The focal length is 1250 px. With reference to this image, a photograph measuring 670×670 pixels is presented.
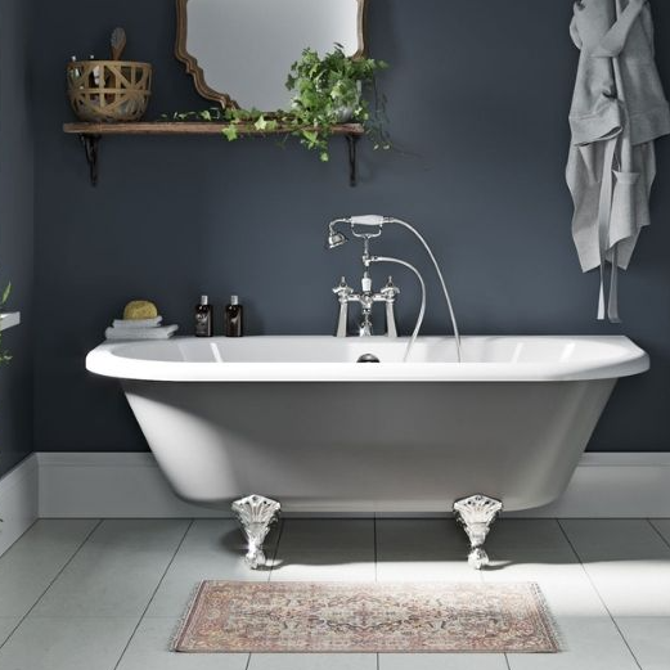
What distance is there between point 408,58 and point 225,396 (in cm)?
144

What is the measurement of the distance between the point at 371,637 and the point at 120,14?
7.65 ft

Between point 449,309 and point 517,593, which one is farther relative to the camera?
point 449,309

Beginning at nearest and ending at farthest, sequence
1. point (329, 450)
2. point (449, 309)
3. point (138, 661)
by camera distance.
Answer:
point (138, 661)
point (329, 450)
point (449, 309)

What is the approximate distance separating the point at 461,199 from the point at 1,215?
4.99 feet

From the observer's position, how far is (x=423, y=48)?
167 inches

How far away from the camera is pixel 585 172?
416cm

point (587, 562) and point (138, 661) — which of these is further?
point (587, 562)

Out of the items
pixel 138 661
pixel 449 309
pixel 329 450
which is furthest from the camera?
pixel 449 309

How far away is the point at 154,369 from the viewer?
3494mm

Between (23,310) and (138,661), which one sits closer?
(138,661)

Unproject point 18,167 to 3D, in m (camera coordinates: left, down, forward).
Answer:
(1.04, -0.55, 4.09)

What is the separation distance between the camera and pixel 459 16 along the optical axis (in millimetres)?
4223

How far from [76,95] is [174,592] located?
5.41 ft

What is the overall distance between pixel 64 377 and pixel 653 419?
2.05 meters

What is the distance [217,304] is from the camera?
432cm

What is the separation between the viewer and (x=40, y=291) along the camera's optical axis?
433cm

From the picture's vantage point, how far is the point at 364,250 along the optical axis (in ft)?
14.0

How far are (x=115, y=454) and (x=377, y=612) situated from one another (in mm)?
1403

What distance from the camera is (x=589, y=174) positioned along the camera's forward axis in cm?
415

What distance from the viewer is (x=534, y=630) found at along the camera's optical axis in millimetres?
3139

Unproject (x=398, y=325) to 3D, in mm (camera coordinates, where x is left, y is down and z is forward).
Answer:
(-217, -31, 4303)

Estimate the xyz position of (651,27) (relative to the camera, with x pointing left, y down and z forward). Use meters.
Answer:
(-1.05, -1.02, 4.12)
